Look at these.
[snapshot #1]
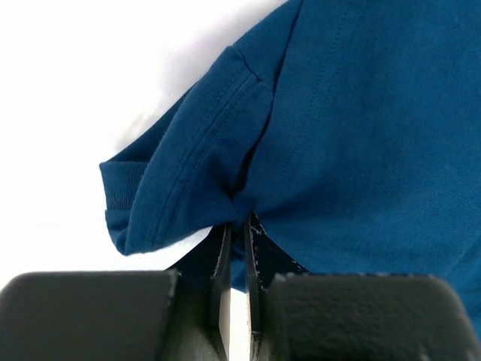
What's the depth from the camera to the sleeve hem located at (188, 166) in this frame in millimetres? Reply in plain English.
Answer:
Maybe 127 mm.
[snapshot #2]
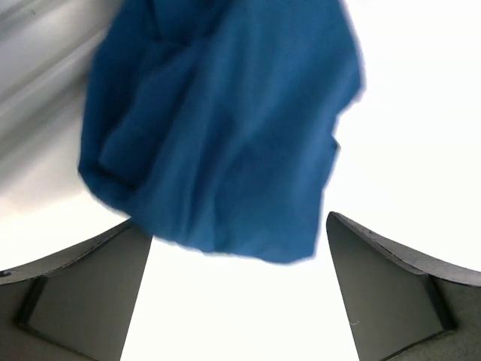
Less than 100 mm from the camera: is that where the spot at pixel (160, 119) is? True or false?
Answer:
False
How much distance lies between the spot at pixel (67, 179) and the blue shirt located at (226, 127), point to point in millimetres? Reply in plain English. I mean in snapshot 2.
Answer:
About 101 mm apart.
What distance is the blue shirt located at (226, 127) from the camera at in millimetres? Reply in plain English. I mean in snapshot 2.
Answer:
Around 155 mm.
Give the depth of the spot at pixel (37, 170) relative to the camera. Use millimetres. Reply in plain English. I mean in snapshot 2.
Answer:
Roughly 163 mm from the viewpoint.
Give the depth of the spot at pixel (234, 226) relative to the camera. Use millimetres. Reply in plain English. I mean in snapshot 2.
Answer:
Close to 159 mm.
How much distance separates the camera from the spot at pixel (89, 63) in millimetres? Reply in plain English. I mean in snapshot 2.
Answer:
Roughly 167 mm from the viewpoint.
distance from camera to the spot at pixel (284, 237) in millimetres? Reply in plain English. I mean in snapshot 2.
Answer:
173 mm from the camera.
